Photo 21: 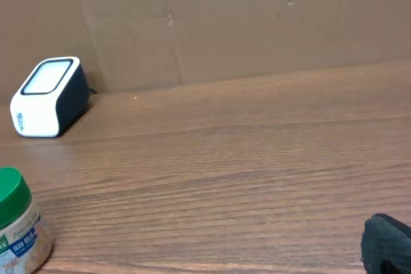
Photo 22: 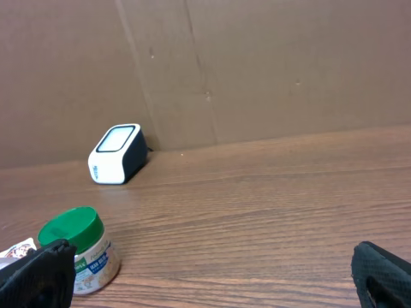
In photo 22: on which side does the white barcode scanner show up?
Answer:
Left.
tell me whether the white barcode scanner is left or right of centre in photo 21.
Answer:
Left.
